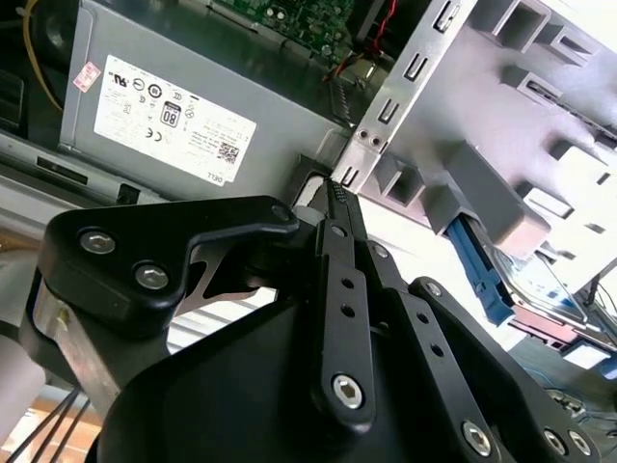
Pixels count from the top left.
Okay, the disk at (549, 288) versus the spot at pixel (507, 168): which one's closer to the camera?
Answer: That's the disk at (549, 288).
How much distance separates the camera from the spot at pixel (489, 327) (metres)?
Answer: 0.485 metres from the camera.
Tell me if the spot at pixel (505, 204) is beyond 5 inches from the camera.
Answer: yes
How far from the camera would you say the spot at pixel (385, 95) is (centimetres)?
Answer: The spot at pixel (385, 95) sits about 17.4 centimetres away.
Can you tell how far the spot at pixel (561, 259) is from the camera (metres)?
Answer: About 0.426 metres.
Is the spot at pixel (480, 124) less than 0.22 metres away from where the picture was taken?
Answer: no
